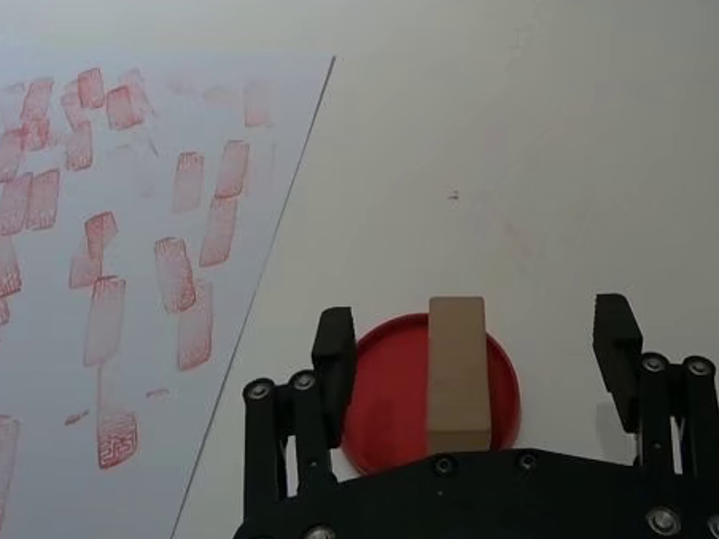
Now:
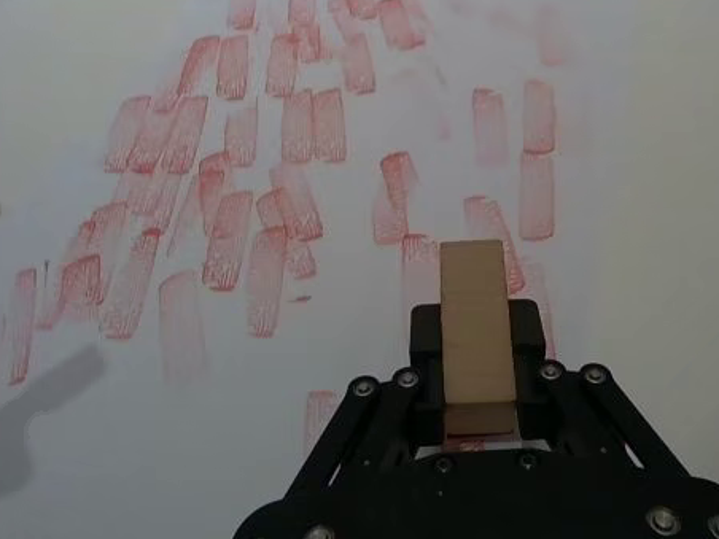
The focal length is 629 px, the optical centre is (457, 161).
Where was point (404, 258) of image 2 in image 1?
[94, 296]
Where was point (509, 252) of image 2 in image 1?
[187, 277]
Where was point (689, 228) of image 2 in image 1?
[343, 237]
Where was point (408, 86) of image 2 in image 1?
[121, 158]
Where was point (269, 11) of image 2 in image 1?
[3, 112]
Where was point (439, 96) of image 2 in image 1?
[148, 162]
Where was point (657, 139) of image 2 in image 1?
[329, 172]
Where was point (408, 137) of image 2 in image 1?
[114, 199]
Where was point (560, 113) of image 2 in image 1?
[251, 163]
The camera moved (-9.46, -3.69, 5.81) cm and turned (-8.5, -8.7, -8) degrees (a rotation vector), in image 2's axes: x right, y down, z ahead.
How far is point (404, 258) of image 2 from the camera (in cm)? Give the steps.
Match in image 1: (94, 296)
Lens distortion: small
Corrected for the turn = (94, 296) rotated by (8.5, 8.7, 8) degrees = (208, 154)
Shift in x = 208 − 404 = -196 px
Pixels from centre = 208 − 457 = -249 px
Depth = (focal length × move right − pixels from centre × move ahead) ÷ shift = (629 × (-9.46) − (-249) × 5.81) ÷ (-196) = (-5950.34 − (-1446.69)) ÷ (-196) = -4503.65 ÷ (-196) = 23.0 cm
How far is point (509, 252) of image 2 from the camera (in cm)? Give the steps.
Match in image 1: (187, 277)
Lens distortion: small
Corrected for the turn = (187, 277) rotated by (8.5, 8.7, 8) degrees = (290, 149)
Shift in x = 290 − 509 = -219 px
Pixels from centre = 290 − 457 = -167 px
Depth = (focal length × move right − pixels from centre × move ahead) ÷ shift = (629 × (-9.46) − (-167) × 5.81) ÷ (-219) = (-5950.34 − (-970.27)) ÷ (-219) = -4980.07 ÷ (-219) = 22.7 cm
